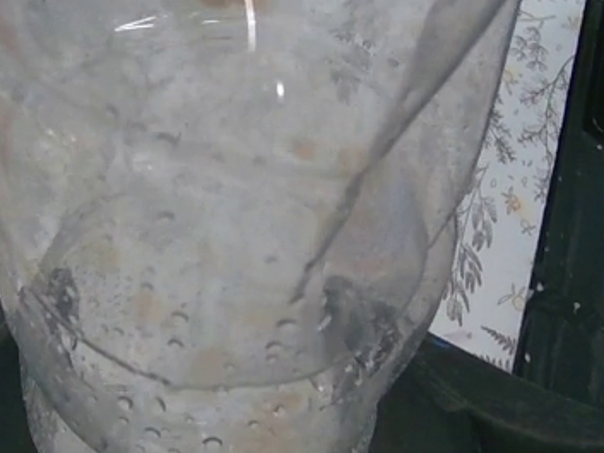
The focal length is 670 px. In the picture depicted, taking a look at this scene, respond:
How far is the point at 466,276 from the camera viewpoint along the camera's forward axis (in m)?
0.398

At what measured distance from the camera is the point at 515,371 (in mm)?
391

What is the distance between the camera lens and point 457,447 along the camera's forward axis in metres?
0.078

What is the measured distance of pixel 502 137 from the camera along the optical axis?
44.9 centimetres

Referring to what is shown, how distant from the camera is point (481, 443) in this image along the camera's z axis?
2.83 inches

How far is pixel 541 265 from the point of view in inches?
16.64

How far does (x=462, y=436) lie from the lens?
7.6cm

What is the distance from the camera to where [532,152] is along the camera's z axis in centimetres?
45.3
